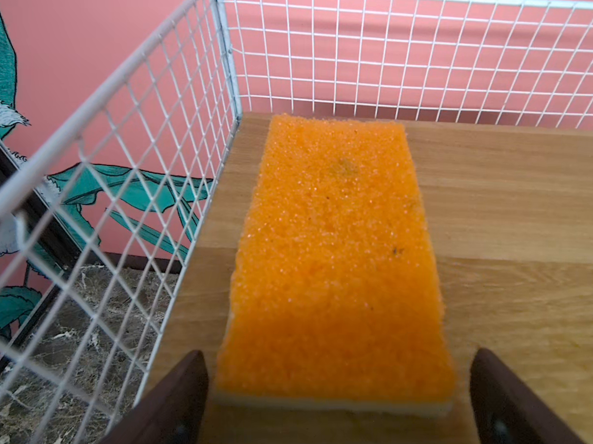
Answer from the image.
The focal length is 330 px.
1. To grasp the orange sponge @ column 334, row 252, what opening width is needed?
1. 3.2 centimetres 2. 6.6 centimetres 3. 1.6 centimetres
2
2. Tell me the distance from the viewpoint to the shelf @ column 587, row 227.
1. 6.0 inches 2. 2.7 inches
1
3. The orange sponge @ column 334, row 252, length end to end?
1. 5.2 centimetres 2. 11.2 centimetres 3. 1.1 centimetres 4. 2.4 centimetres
2
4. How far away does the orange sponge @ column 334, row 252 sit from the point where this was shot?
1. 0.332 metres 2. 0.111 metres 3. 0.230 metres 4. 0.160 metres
2
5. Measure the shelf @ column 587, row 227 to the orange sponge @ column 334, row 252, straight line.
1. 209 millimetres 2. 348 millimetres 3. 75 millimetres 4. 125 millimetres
4
